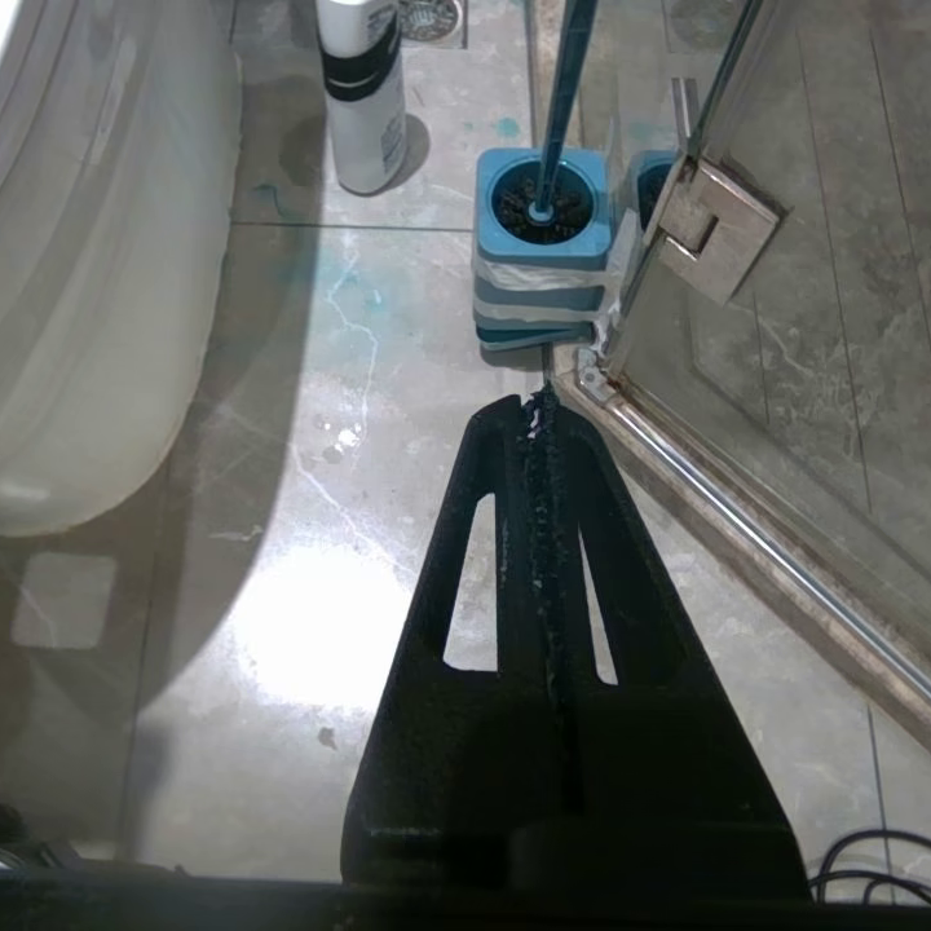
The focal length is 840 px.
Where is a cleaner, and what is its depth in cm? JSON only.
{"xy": [360, 40], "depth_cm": 64.6}
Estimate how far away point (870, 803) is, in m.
0.625
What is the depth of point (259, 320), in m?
0.783
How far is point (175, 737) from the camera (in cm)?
65.0
